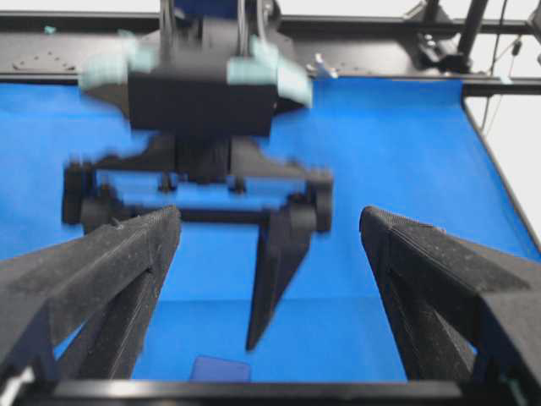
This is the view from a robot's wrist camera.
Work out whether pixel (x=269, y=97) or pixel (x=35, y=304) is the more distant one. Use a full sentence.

Out of pixel (x=269, y=97) and pixel (x=35, y=304), the one further from the camera is pixel (x=269, y=97).

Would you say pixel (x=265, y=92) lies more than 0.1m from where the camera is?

yes

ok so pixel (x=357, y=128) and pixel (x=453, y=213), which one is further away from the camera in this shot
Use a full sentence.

Of pixel (x=357, y=128) and pixel (x=453, y=213), the one with the larger depth is pixel (x=357, y=128).

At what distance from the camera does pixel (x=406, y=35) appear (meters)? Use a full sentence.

From the lens, pixel (x=406, y=35) is about 0.802m away.

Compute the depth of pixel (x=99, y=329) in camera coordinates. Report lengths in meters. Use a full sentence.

Pixel (x=99, y=329) is at a depth of 0.132m.

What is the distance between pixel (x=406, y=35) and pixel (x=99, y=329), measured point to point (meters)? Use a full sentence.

A string stretched from pixel (x=406, y=35) to pixel (x=99, y=329) would measure 0.769m.

